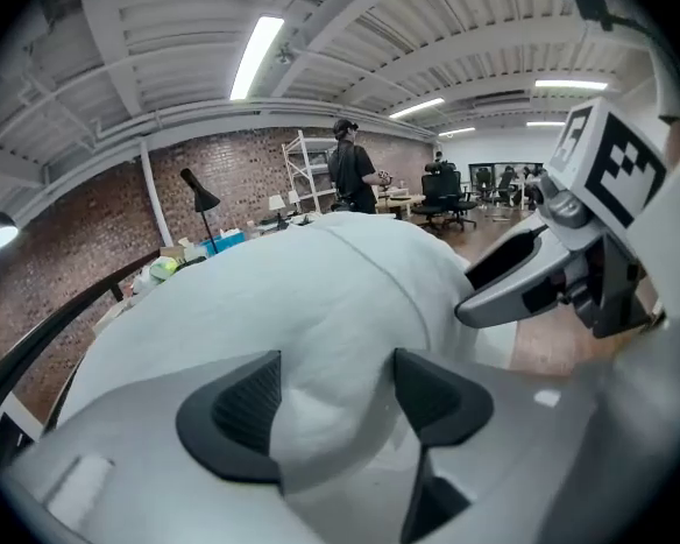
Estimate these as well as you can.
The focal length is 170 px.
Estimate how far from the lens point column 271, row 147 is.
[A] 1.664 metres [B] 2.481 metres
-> B
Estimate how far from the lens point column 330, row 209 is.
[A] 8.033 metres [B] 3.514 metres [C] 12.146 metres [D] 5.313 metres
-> B
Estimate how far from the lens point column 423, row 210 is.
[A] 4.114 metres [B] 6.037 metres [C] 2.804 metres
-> C
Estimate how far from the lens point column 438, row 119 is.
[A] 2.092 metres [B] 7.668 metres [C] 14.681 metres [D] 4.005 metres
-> D
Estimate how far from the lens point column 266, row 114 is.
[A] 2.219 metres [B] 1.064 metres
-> A
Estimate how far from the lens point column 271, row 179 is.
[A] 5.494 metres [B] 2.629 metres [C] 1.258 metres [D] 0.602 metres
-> B
